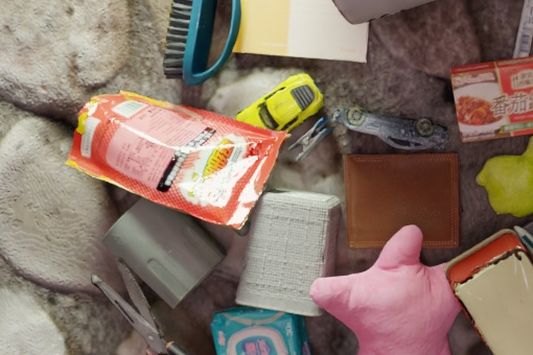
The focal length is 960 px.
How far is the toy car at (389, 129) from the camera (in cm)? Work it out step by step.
Endpoints: (330, 119), (449, 137)
Physical span ≈ 12.4 cm
Span in pixels = sqrt((449 - 330)^2 + (137 - 119)^2) = 120 px
Distance from the camera = focal length * physical span / span in pixels = 960 * 12.4 / 120 = 99.2 cm
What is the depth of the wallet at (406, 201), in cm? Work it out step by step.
Endpoints: (344, 203), (460, 203)
Physical span ≈ 12.1 cm
Span in pixels = 460 - 344 = 116 px
Distance from the camera = focal length * physical span / span in pixels = 960 * 12.1 / 116 = 100.1 cm
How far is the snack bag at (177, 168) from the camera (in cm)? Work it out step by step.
Endpoints: (76, 126), (267, 181)
Physical span ≈ 20.2 cm
Span in pixels = sqrt((267 - 76)^2 + (181 - 126)^2) = 199 px
Distance from the camera = focal length * physical span / span in pixels = 960 * 20.2 / 199 = 97.4 cm
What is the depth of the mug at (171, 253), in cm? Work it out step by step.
Endpoints: (127, 210), (203, 281)
Physical span ≈ 10.9 cm
Span in pixels = sqrt((203 - 127)^2 + (281 - 210)^2) = 104 px
Distance from the camera = focal length * physical span / span in pixels = 960 * 10.9 / 104 = 100.6 cm
